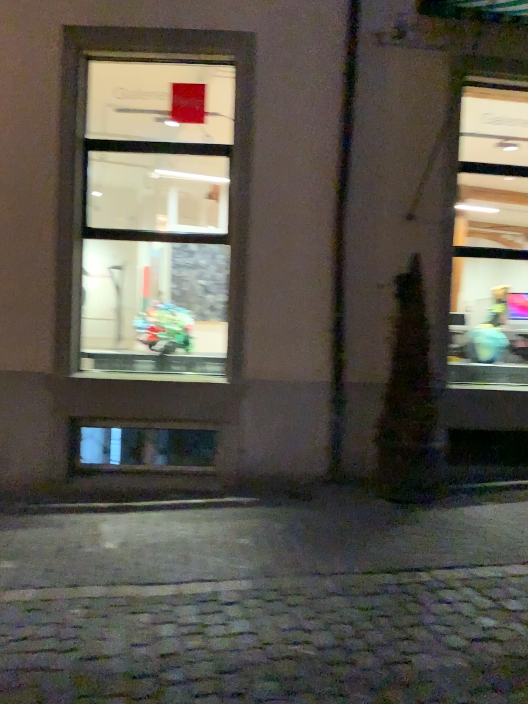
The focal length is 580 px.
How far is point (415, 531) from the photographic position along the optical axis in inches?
173

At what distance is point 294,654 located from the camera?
8.95 feet

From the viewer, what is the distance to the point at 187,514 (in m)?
4.88

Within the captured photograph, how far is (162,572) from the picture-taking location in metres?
3.76

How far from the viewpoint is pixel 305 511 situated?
192 inches

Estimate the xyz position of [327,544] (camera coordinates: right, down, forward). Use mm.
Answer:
(461, 1436, 4191)

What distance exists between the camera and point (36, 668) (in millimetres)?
2654

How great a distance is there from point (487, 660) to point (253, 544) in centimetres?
191

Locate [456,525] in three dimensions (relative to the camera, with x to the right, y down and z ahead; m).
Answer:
(1.48, 1.39, 4.47)

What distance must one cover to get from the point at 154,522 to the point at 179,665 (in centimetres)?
213

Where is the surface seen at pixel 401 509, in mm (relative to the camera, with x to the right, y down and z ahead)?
(1157, 1373, 4879)

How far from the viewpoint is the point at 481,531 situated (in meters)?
4.34

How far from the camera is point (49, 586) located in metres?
3.58

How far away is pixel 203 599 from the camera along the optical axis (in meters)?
3.36
